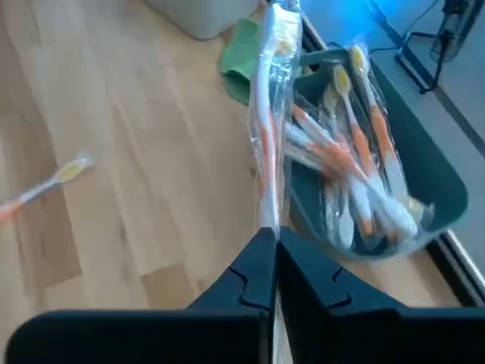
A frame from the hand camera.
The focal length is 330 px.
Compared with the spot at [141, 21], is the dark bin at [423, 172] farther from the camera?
No
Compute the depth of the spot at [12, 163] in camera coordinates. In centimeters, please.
It's roughly 31.1 cm from the lens.
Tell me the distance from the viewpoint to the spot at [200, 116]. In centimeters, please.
It's about 37.0 cm away.
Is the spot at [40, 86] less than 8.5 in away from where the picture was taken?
No
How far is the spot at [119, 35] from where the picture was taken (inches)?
Looks like 16.0 in.
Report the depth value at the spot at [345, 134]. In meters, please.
0.321 m, roughly.
